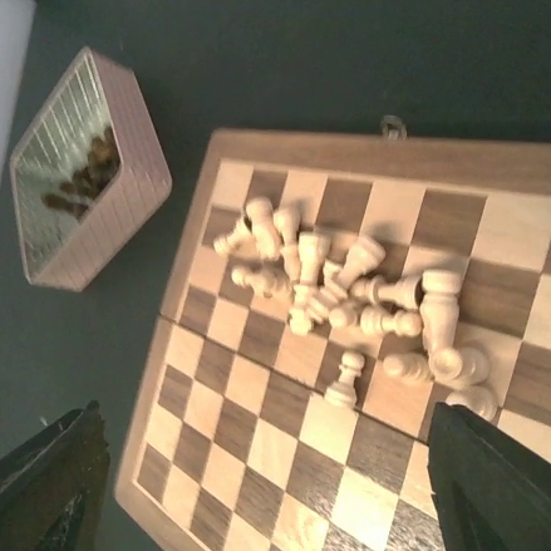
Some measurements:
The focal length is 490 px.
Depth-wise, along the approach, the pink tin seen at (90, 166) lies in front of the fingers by 0.403 m.
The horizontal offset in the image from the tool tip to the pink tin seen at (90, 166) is 0.171 m left.
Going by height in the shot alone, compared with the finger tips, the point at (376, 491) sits lower.
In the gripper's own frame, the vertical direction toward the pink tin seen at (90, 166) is down.
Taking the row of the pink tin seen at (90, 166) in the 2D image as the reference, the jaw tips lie below it.
